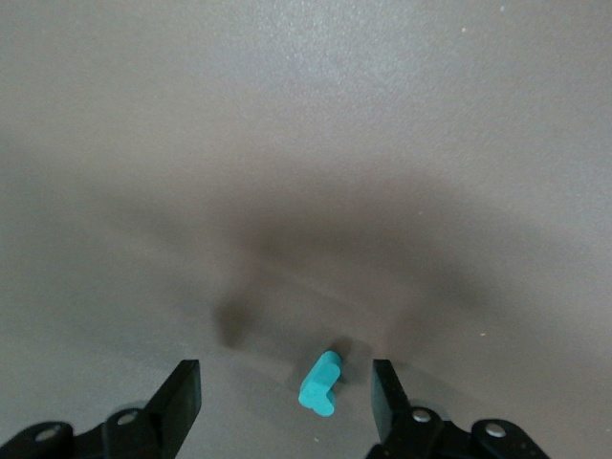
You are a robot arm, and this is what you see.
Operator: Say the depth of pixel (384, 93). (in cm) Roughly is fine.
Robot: Somewhere near 13 cm.
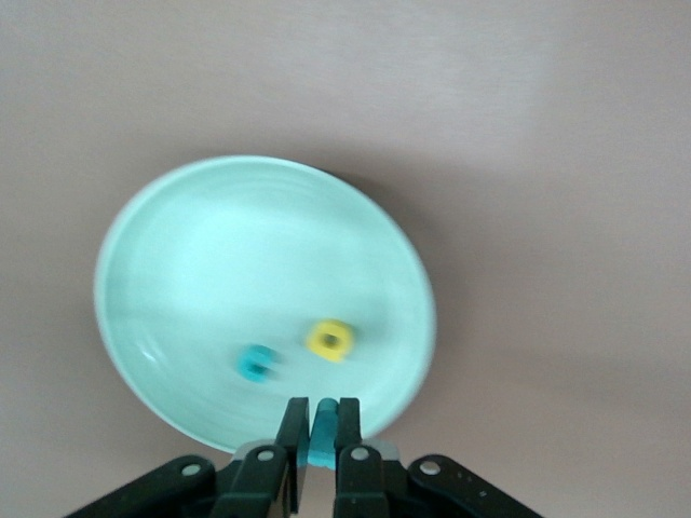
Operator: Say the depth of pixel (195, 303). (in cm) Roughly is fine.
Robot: Somewhere near 27 cm.
